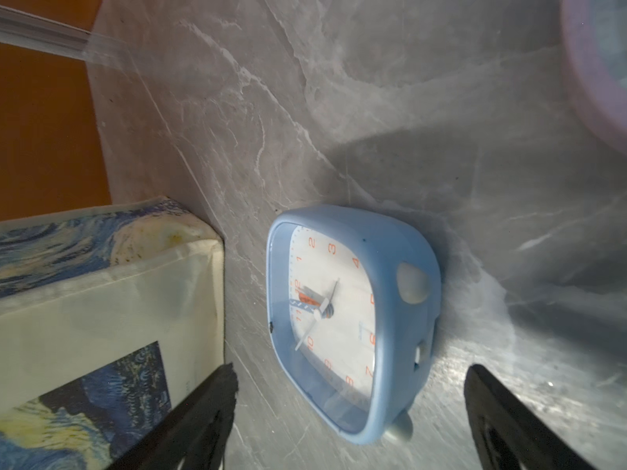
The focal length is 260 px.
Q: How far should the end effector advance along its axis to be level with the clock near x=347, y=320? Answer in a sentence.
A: The fingertips would draw level with the clock near x=347, y=320 after a forward move of 27mm.
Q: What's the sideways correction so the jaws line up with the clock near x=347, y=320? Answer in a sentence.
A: Laterally, the clock near x=347, y=320 lies away from the gripper tips by 2mm to the left.
